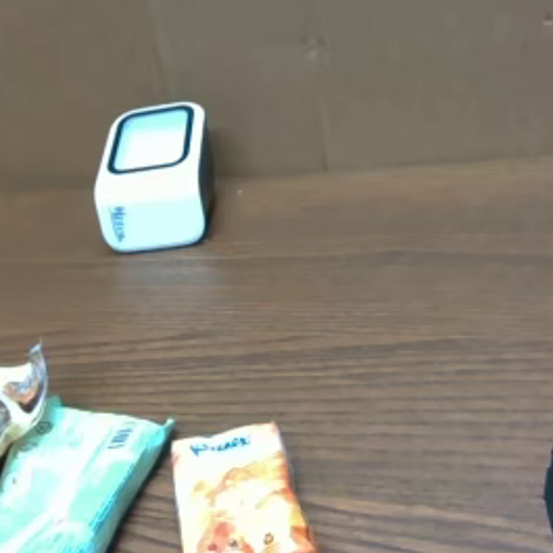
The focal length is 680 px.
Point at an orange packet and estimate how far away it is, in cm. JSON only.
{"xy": [249, 547], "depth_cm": 26.2}
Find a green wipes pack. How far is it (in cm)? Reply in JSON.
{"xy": [32, 547], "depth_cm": 28.0}
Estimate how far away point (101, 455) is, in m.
0.33
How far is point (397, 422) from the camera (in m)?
0.34
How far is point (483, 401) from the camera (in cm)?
34.0
